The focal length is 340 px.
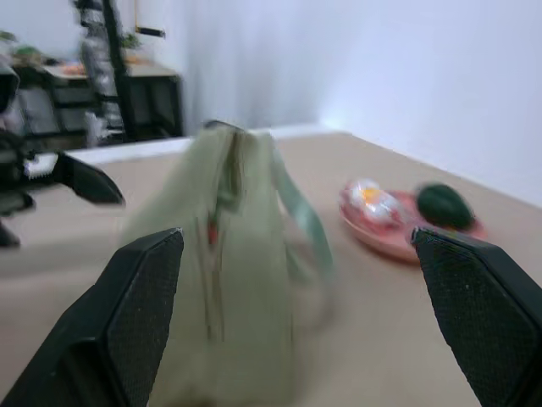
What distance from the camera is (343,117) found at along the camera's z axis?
908 millimetres

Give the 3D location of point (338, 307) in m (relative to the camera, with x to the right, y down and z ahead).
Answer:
(0.071, 0.102, 0.330)

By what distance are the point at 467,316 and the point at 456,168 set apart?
0.692m

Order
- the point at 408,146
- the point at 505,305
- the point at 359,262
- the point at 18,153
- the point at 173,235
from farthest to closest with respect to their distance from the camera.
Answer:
the point at 408,146, the point at 359,262, the point at 18,153, the point at 173,235, the point at 505,305

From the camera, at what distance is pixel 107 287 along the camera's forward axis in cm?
6.5

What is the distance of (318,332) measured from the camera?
30.0 cm

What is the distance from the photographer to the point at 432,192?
1.561 feet

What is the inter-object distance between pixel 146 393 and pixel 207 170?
19.7cm

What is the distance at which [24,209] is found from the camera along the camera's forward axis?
271mm

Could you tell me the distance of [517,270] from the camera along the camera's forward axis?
0.069 meters

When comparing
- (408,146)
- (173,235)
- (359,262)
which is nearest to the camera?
(173,235)

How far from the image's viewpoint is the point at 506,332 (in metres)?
0.064

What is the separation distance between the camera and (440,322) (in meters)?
0.089

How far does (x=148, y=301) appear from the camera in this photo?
7.3cm

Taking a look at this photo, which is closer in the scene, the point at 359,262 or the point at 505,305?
the point at 505,305

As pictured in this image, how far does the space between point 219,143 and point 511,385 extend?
0.236 meters

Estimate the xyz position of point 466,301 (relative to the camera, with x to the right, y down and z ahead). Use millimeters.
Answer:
(46, 22, 76)

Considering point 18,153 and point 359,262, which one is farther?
point 359,262

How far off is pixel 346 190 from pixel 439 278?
0.386 meters

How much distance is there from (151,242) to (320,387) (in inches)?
8.71

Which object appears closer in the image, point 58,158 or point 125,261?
point 125,261

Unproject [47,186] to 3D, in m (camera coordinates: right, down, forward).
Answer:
(-0.180, -0.014, 0.270)

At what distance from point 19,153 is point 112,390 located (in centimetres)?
26.2
